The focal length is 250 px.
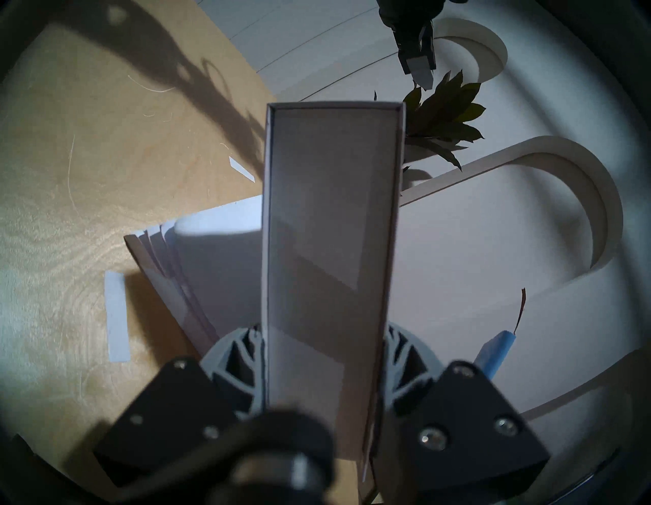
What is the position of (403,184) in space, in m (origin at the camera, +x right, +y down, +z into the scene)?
(0.471, -0.389, 1.407)

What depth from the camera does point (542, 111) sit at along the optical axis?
1.172 m

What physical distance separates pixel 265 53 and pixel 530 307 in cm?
271.0

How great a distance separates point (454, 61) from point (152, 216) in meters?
2.355

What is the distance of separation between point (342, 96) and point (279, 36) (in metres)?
0.825

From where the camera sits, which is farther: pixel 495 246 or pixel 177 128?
pixel 495 246

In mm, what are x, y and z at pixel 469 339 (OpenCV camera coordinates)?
(718, 425, 1129)

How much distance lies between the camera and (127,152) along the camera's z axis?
0.142 meters

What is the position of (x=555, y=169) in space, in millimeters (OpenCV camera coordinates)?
(1440, -513, 1268)

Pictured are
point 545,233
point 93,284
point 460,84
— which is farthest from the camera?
point 545,233

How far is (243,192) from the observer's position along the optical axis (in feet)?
0.873

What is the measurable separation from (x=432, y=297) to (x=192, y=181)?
145.2 centimetres

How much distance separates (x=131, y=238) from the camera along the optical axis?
0.404 ft

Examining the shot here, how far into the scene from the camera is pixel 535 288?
1197 millimetres

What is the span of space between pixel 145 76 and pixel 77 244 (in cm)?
17.1

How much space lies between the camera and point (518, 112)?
1.229 meters

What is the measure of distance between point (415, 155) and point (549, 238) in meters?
0.917

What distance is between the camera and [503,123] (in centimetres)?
125.3

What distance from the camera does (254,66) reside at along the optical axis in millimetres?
2062

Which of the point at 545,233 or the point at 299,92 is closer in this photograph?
the point at 545,233

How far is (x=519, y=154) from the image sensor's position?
132.4 centimetres

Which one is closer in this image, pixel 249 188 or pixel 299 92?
pixel 249 188

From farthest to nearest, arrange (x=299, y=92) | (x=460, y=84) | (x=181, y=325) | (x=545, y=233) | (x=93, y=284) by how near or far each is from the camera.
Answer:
(x=299, y=92) → (x=545, y=233) → (x=460, y=84) → (x=181, y=325) → (x=93, y=284)
